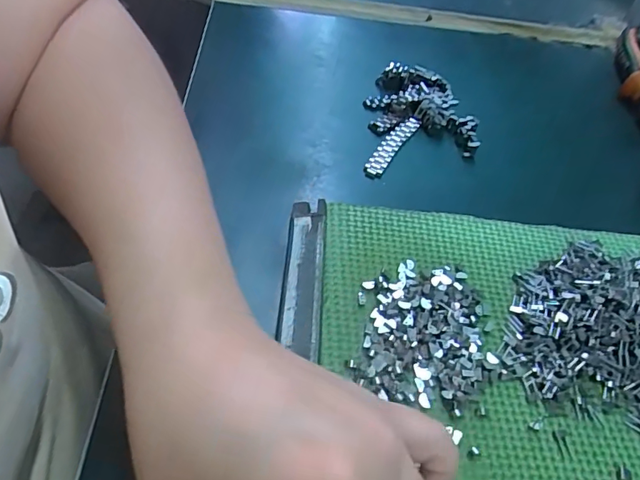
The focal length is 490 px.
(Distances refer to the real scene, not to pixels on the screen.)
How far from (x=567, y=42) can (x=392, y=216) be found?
1.135ft

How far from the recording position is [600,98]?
0.454 meters

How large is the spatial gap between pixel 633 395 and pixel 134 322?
235 mm

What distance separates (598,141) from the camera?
1.419ft

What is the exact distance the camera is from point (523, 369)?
24.2 centimetres

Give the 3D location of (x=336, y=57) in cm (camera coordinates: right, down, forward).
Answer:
(1.4, -15.4, 41.5)

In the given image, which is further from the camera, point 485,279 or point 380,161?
point 380,161

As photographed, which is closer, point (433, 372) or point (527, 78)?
point (433, 372)

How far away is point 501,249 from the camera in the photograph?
0.964 feet

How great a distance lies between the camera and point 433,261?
0.915 ft

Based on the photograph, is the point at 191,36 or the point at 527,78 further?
the point at 191,36

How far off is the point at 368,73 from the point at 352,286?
0.698ft

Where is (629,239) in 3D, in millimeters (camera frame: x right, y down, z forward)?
(198, 0, 314)

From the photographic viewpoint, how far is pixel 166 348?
0.157 meters

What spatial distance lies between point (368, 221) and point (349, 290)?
50 millimetres

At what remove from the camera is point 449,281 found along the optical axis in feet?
0.878

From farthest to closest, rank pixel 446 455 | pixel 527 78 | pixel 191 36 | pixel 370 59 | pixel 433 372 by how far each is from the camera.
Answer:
pixel 191 36
pixel 527 78
pixel 370 59
pixel 433 372
pixel 446 455

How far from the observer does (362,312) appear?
0.250 meters

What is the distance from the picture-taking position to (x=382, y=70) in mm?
397

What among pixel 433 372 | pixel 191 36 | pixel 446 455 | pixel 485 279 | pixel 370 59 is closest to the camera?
pixel 446 455

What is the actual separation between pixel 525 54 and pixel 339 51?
18.8 centimetres

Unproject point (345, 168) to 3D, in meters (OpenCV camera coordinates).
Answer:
(0.017, -0.049, 0.333)

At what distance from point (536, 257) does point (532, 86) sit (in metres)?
0.228
